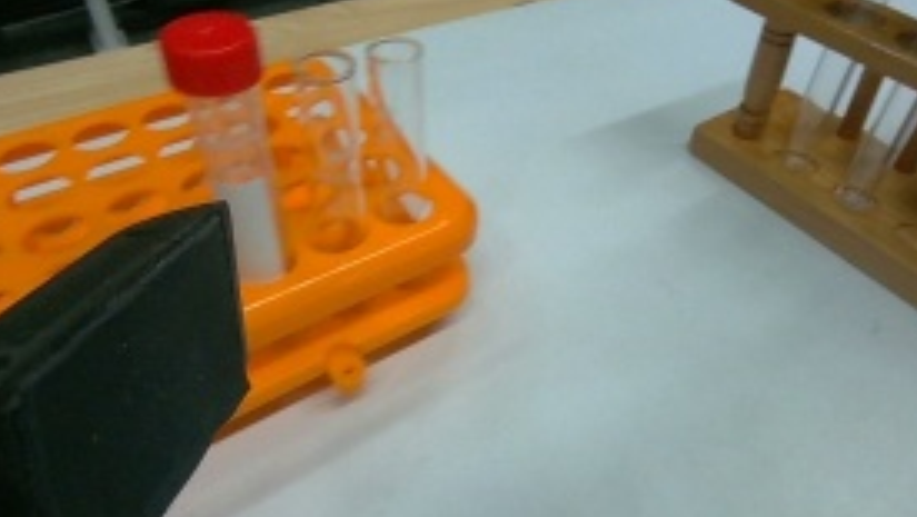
Q: Determine the physical width of the red cap. Roughly is fine.
A: 2cm
Q: I'd like to know the distance between the wooden test tube rack at (901, 241) and the red cap at (211, 38). Roughly is fine.
A: 25cm
Q: What's the camera depth reading for the red cap? Roughly is fine.
A: 16cm
